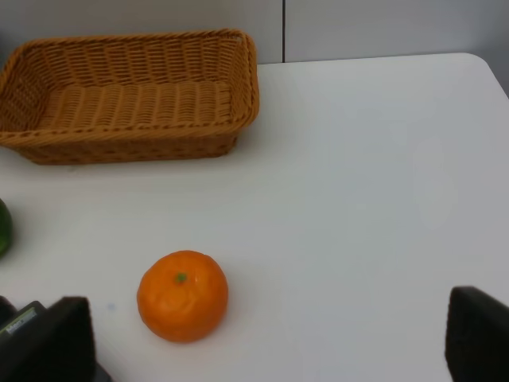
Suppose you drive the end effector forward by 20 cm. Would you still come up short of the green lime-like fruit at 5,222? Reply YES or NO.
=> YES
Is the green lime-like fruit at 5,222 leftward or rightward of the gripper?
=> Confirmed: left.
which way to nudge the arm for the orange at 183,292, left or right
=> Should be left.
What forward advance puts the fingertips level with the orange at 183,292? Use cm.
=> Still 21.6 cm.
